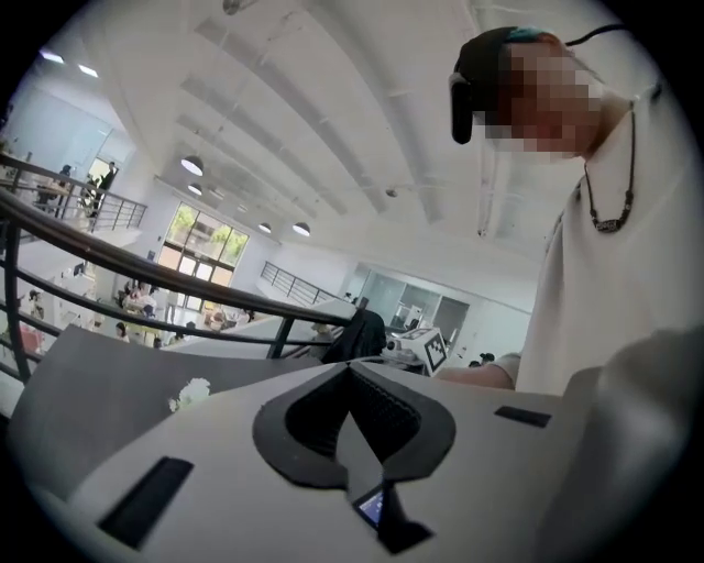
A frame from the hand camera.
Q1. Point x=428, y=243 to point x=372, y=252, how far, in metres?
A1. 1.213 metres

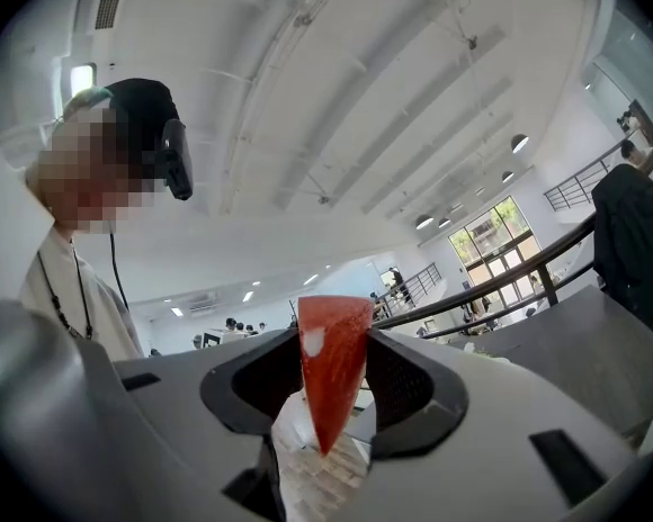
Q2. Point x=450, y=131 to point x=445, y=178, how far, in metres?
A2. 1.366 metres

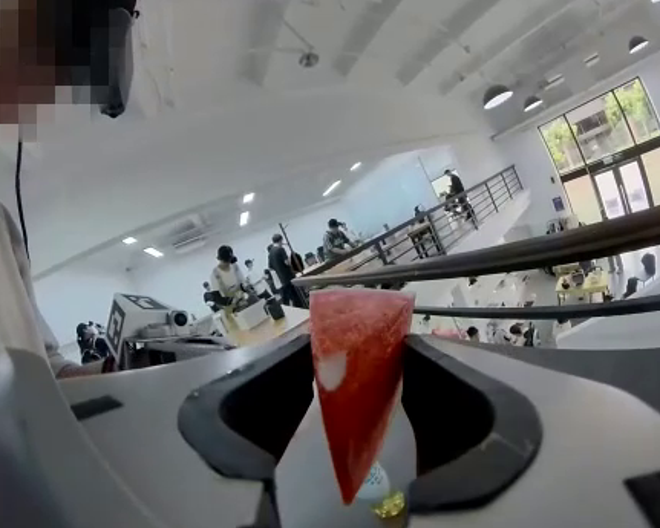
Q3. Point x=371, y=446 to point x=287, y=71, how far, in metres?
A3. 2.867 metres

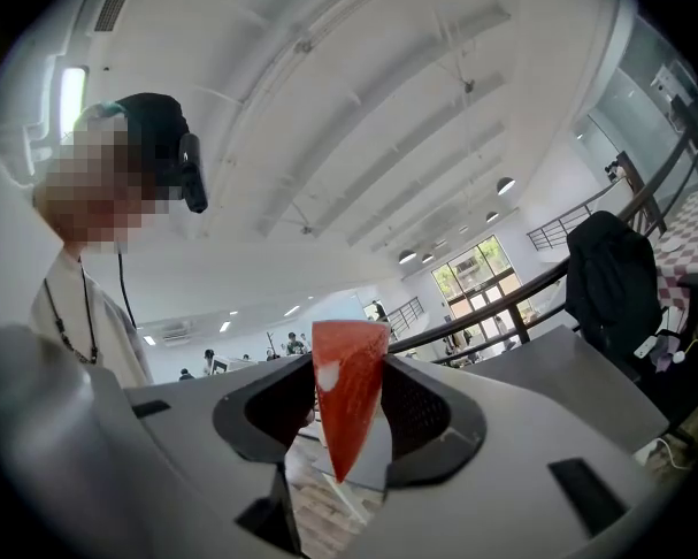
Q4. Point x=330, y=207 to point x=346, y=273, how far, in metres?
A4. 1.572 metres

